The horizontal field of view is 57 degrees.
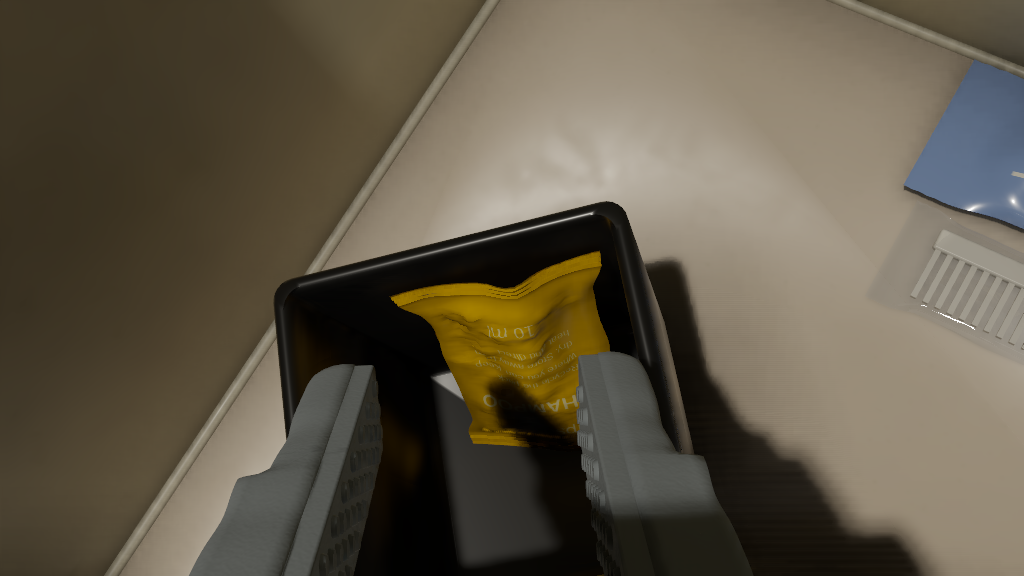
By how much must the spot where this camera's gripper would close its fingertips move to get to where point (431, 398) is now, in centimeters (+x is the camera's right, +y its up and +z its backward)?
(-2.0, -1.5, -13.5)

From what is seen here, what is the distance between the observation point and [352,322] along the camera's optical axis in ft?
0.80

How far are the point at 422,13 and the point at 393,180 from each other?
58 mm

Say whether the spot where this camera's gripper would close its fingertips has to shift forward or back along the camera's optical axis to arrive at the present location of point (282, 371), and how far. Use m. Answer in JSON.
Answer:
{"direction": "forward", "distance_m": 0.043}

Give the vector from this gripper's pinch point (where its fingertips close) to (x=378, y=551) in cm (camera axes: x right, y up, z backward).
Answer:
(-2.7, -4.5, -6.6)

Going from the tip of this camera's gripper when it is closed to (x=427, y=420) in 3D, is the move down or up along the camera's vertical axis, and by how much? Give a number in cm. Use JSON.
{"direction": "down", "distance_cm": 2.2}

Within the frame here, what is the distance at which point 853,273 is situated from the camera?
0.29m

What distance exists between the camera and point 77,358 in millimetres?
254

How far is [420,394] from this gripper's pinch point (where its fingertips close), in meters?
0.13

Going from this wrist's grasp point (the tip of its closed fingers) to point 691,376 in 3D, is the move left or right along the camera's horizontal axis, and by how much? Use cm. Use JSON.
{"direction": "right", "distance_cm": 6.1}

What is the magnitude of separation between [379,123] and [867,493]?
7.61 inches

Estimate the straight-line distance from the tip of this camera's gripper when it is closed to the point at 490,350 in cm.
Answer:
7.5

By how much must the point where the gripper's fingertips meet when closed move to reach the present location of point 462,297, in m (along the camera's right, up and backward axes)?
(-0.006, 0.018, -0.059)

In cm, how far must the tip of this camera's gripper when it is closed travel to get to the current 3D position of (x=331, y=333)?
8.0

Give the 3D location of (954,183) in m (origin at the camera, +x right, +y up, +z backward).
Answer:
(0.132, 0.031, -0.282)

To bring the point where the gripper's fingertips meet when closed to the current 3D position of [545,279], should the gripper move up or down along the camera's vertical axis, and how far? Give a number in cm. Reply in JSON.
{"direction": "up", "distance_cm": 2.2}

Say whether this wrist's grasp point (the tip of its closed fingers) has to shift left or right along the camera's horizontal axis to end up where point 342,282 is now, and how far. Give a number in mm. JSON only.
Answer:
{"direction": "left", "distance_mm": 33}

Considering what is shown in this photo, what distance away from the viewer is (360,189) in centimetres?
33.3

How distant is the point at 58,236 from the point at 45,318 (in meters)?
0.02

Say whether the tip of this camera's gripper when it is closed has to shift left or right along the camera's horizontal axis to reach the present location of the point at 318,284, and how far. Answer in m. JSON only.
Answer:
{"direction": "left", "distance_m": 0.038}
